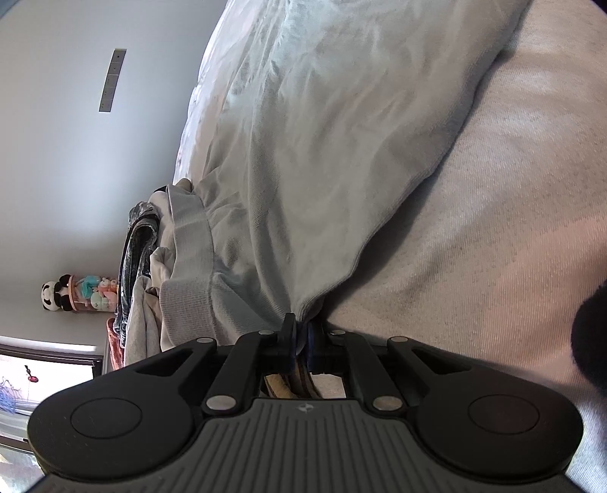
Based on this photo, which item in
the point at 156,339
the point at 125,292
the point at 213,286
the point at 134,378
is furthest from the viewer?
the point at 125,292

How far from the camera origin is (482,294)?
72 millimetres

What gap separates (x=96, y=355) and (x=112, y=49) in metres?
2.034

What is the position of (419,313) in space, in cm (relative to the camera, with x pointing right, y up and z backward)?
(4.0, -2.1, -9.2)

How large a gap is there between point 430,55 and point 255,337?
0.129 m

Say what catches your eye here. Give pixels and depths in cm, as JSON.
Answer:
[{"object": "grey pants", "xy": [323, 151], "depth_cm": 13.9}, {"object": "ribbed waistband", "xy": [189, 242], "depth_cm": 24.4}]

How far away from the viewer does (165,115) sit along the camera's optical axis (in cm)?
151.8

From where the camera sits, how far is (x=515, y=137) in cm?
6.1

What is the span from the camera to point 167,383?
0.205 feet

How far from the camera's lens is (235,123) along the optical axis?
0.884ft

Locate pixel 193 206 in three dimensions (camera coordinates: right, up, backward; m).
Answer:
(-0.126, 0.054, -0.301)

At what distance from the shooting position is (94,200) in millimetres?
1540

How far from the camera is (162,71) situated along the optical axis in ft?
4.476

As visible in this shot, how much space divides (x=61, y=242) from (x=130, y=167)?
808mm

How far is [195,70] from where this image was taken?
1444mm

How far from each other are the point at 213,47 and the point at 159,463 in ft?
3.399

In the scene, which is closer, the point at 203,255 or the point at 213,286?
the point at 213,286

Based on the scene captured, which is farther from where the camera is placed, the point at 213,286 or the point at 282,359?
the point at 213,286
